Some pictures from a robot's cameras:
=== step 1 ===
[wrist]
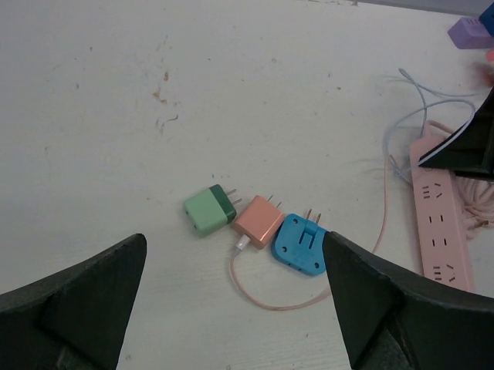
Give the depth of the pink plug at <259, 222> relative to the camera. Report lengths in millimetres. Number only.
319
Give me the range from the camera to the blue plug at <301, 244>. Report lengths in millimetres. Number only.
331
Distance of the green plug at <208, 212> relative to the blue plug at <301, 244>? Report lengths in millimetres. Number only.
107
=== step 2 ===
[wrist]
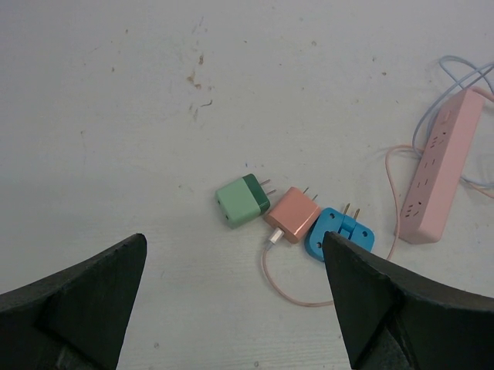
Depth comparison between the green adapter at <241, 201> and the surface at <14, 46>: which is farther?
surface at <14, 46>
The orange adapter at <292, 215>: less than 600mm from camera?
Yes
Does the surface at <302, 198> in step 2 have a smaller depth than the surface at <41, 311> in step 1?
No
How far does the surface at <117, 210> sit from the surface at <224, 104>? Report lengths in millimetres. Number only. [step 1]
191
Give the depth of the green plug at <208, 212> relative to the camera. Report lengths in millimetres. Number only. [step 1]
312
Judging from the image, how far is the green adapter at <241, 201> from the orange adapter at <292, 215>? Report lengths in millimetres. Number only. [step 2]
53
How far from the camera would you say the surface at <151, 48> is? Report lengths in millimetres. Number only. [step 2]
378
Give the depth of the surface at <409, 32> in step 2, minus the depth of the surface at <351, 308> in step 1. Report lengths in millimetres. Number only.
351
